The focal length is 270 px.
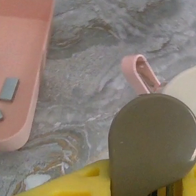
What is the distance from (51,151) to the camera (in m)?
0.269

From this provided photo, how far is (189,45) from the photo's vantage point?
335 millimetres

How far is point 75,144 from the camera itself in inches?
10.69

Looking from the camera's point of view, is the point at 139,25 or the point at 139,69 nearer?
the point at 139,69

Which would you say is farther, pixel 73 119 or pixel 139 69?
pixel 73 119

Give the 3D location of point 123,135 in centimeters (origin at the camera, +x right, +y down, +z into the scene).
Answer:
(0.7, 1.0, 7.5)

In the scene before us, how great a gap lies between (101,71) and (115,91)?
3.1 cm

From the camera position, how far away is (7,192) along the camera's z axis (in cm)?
25.1

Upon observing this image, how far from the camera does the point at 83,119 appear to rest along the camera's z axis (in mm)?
284

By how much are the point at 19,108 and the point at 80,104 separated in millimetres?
60

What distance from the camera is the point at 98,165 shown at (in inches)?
3.47

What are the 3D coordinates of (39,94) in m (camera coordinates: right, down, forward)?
(-0.061, -0.004, 0.298)

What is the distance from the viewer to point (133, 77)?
9.59 inches

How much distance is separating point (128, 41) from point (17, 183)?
197 mm

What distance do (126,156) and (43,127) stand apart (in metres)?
0.214

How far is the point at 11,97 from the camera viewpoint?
28.8 centimetres

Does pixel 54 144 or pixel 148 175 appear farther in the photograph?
pixel 54 144

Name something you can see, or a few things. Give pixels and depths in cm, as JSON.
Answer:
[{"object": "salmon-pink plastic tray", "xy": [32, 106], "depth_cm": 25.2}]
